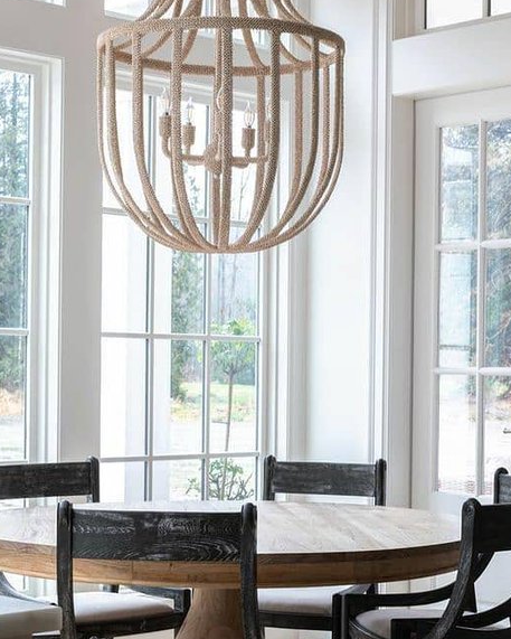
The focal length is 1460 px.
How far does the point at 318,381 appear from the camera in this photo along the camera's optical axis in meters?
5.85

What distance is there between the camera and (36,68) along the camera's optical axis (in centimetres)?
505

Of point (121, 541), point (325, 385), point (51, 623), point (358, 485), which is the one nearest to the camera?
point (51, 623)

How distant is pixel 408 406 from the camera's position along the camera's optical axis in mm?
5639

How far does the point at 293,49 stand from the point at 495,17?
831 millimetres

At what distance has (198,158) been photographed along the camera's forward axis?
3743 millimetres

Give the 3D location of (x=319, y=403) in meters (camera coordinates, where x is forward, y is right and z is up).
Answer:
(5.84, 0.25, -0.33)

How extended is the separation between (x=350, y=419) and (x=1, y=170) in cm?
168

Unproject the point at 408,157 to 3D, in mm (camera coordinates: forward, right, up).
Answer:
(5637, 594, 628)

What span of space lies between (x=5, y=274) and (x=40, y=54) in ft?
2.50

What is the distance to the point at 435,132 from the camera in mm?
5570

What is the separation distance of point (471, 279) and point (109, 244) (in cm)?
135

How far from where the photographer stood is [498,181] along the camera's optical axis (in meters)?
5.37

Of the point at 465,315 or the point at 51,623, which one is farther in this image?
the point at 465,315

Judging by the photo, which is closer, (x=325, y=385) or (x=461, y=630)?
(x=461, y=630)

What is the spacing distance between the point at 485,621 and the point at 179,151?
1376 millimetres

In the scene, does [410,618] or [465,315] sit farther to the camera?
[465,315]

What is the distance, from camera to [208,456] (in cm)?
559

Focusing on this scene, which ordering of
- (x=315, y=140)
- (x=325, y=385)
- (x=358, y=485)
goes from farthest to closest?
(x=325, y=385) > (x=358, y=485) > (x=315, y=140)

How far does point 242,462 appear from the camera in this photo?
5.71 meters

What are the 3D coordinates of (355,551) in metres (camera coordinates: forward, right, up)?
(3.41, 0.23, -0.53)

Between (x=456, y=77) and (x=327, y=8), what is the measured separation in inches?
28.9

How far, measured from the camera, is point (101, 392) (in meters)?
5.21
